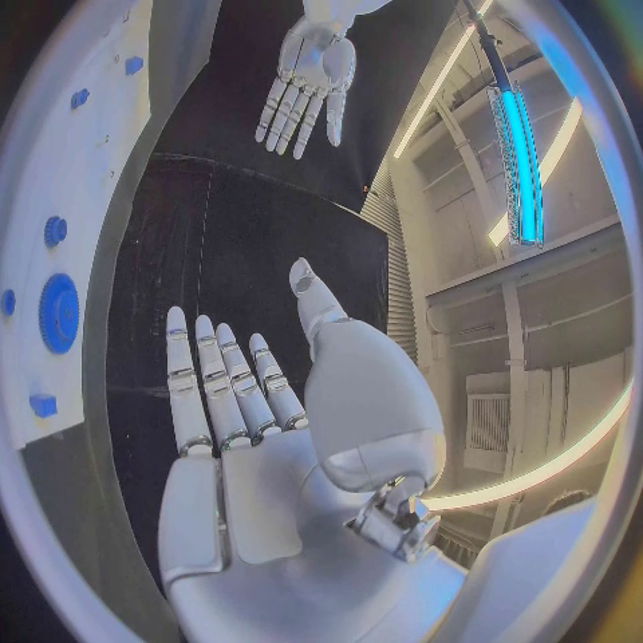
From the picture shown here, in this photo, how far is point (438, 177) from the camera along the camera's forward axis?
1.95 meters

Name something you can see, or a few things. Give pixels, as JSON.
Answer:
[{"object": "blue disc", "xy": [59, 312]}]
